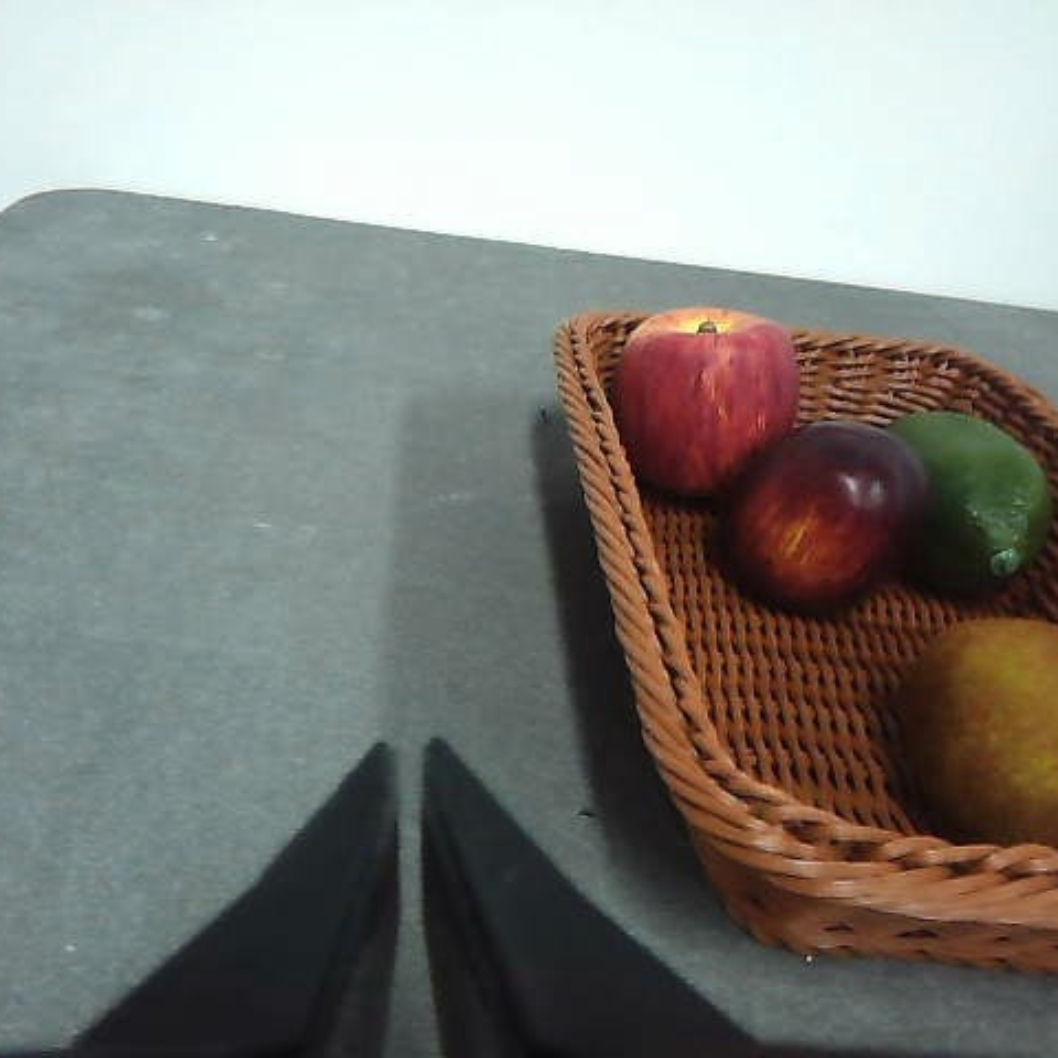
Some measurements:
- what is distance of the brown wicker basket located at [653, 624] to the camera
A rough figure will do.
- It's roughly 25 centimetres from the lens.
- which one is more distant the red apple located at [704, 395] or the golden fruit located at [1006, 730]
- The red apple is further.
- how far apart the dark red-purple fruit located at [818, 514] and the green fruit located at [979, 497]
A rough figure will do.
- Straight line: 6 centimetres.
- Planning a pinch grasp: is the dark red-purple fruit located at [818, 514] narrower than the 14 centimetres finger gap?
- yes
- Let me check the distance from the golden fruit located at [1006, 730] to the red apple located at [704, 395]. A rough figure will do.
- ~16 centimetres
